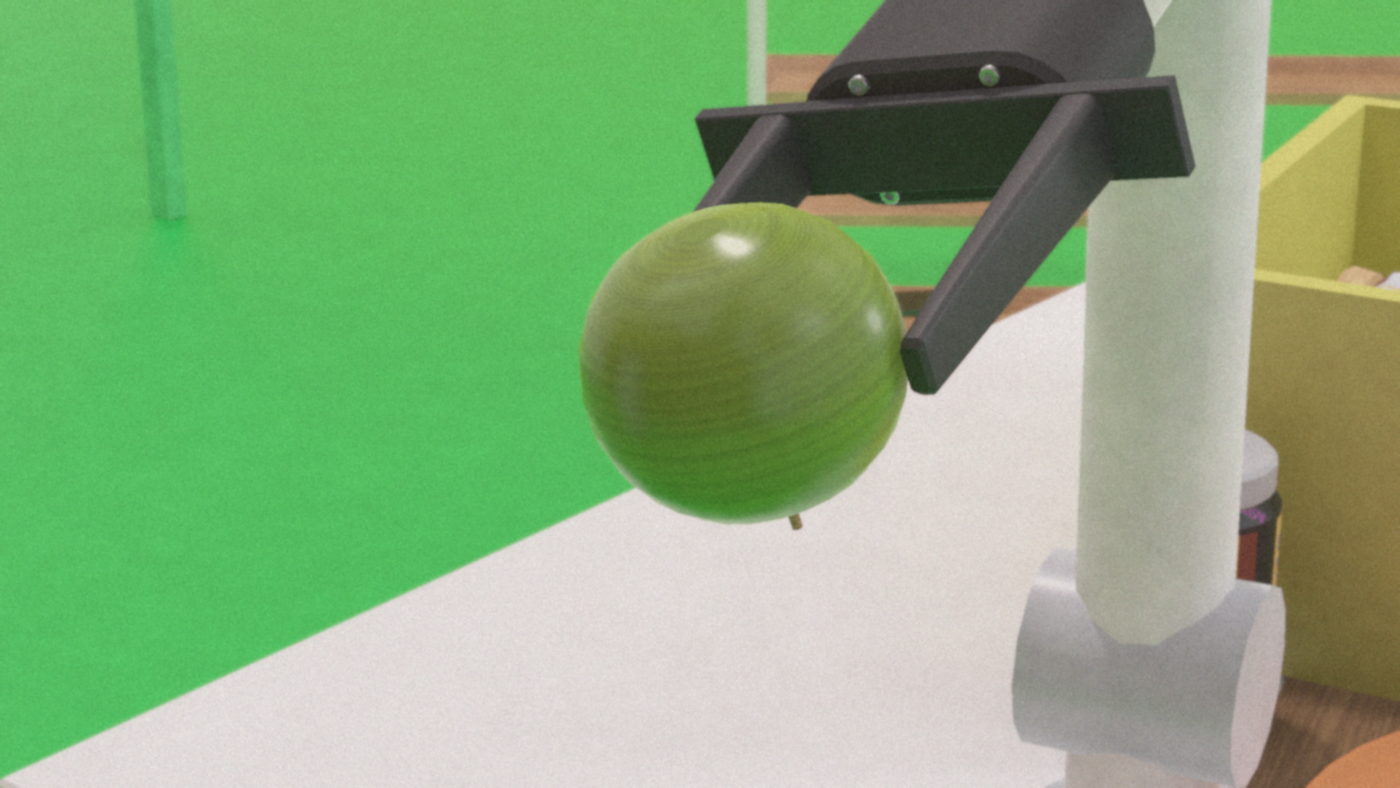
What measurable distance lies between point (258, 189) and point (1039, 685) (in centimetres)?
331.3

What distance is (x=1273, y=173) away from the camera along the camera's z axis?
3.980ft

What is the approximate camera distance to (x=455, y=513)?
9.641ft

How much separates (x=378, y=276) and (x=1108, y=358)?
2.906 metres

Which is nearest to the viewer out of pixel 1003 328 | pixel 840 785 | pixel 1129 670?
pixel 1129 670

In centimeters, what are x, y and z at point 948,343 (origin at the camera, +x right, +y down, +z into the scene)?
(5.1, -1.0, 55.2)

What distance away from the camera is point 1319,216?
128.4 cm

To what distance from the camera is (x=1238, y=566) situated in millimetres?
1025

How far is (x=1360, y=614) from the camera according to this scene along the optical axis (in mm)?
1098

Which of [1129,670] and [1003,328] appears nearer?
[1129,670]

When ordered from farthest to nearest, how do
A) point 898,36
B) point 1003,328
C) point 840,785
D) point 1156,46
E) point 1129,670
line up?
point 1003,328 > point 840,785 > point 1129,670 > point 1156,46 > point 898,36

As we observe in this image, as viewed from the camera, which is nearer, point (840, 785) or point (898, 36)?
point (898, 36)

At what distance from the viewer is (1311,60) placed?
3.047 m

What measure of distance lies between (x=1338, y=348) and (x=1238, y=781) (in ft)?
0.777

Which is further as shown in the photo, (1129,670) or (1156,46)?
(1129,670)

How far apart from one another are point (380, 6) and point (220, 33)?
0.352 meters

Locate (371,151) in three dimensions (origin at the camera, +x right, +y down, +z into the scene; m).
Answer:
(-0.522, -0.385, 4.286)

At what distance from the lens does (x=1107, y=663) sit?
2.913 feet

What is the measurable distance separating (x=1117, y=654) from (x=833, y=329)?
1.266 ft

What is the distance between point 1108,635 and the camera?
35.05 inches

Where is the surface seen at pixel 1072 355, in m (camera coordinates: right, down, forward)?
(0.206, -0.021, 1.493)

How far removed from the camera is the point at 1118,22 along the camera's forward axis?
0.645 m
